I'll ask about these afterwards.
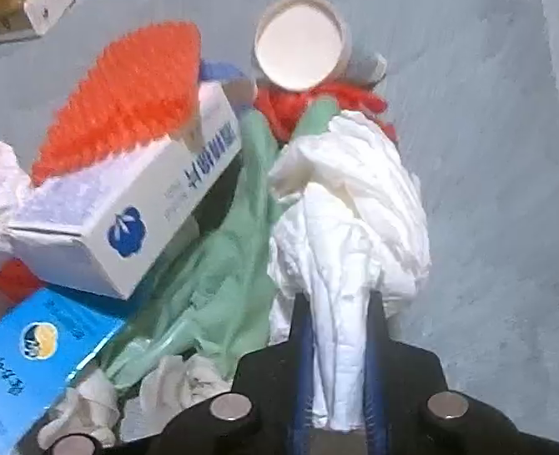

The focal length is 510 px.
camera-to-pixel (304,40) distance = 0.26 m
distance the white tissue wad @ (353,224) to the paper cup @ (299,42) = 0.16 m
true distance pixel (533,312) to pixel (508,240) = 0.04 m
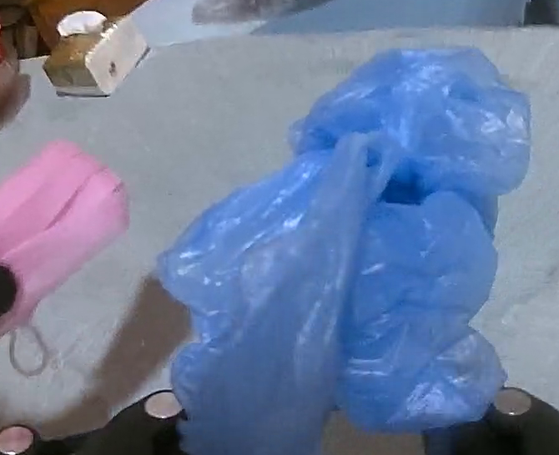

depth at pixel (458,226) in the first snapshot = 0.22 m
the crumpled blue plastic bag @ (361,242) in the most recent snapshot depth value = 0.08 m
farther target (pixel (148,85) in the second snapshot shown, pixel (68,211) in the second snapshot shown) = Pixel (148,85) in the second snapshot shown
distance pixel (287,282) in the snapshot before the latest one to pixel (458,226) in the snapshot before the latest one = 0.13 m
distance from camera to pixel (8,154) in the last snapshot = 0.54 m
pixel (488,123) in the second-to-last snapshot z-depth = 0.26 m
